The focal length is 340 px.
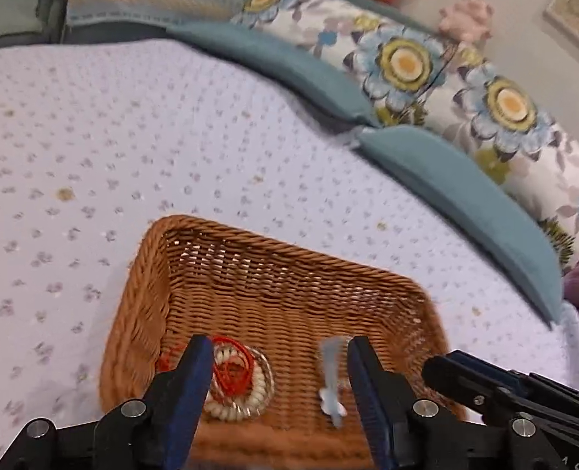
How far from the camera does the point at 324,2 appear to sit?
0.92 metres

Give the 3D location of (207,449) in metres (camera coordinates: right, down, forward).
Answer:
(-0.044, 0.117, 0.155)

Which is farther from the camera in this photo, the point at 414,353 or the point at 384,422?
the point at 414,353

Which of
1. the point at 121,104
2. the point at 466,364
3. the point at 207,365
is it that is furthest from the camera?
the point at 121,104

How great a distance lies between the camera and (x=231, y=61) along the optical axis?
0.82 m

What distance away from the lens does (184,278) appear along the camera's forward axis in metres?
0.29

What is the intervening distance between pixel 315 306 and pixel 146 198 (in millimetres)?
221

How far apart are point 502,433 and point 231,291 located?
26.8 centimetres

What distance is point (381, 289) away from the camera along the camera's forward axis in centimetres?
34.1

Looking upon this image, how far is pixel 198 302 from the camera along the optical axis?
11.25 inches

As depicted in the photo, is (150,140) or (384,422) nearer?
(384,422)

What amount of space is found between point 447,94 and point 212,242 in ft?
2.76

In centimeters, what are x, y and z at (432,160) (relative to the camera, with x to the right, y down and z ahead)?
(31.9, -16.8, 70.0)

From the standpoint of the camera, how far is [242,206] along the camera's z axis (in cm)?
42.8

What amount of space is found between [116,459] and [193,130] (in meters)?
0.54

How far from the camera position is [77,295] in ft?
0.79

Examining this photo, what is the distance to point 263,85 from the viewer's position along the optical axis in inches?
30.00

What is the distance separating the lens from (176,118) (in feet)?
1.76

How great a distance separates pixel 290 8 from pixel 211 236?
0.99 meters

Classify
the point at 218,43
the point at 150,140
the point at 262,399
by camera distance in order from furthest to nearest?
the point at 218,43
the point at 150,140
the point at 262,399

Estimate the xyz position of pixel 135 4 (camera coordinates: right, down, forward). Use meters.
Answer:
(-0.437, -0.678, 0.744)

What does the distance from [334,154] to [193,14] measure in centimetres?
74.0

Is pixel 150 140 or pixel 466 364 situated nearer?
pixel 466 364
